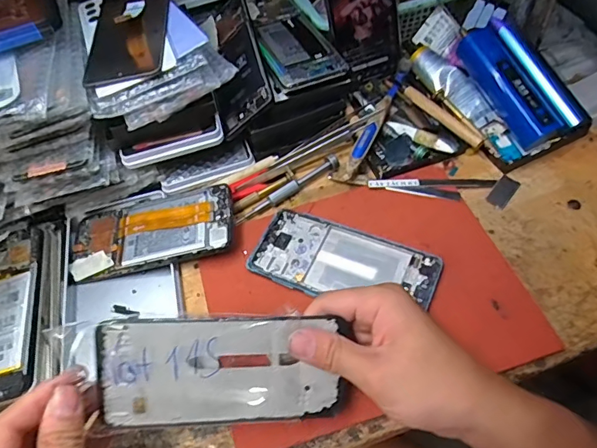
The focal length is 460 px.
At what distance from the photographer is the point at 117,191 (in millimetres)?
448

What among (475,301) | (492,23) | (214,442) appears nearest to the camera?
(214,442)

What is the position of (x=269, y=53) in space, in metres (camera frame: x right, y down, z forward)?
(-0.030, -0.174, 0.468)

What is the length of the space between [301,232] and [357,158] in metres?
0.092

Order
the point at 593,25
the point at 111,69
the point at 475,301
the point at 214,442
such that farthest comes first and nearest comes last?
the point at 593,25 > the point at 111,69 > the point at 475,301 > the point at 214,442

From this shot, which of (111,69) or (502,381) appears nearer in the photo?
(502,381)

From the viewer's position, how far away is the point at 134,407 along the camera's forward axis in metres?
0.293

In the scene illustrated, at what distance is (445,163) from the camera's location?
0.463m

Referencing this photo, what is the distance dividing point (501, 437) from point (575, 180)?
0.272 m

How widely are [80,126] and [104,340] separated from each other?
0.209m

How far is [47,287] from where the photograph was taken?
0.411 m

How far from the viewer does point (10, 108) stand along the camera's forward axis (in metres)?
0.356

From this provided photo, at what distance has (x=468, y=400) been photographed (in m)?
0.261

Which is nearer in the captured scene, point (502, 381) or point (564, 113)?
point (502, 381)

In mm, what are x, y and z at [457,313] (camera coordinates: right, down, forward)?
(128, 72, 370)

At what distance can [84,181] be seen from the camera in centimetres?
42.0

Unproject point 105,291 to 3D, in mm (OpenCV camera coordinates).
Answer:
(-176, 62, 418)

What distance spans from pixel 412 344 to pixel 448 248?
15.7 cm

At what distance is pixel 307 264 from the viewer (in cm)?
40.6

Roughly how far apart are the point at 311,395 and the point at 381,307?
0.265ft

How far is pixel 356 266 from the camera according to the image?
402 mm

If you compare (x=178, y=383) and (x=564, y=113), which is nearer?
(x=178, y=383)

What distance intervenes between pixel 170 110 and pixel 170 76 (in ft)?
0.099
